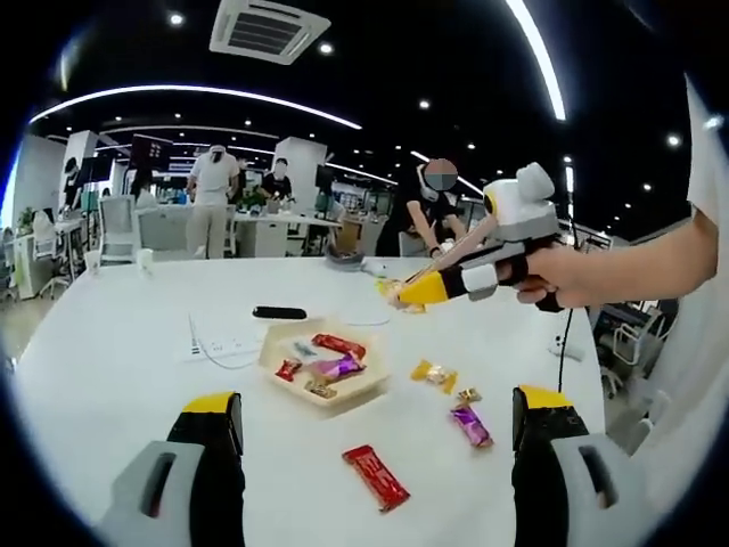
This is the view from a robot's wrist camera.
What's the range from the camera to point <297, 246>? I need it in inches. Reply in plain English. It's roughly 154.8 in from the lens.
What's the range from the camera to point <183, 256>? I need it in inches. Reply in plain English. It's roughly 49.2 in from the lens.
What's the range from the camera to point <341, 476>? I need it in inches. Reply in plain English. It's roughly 7.4 in from the lens.
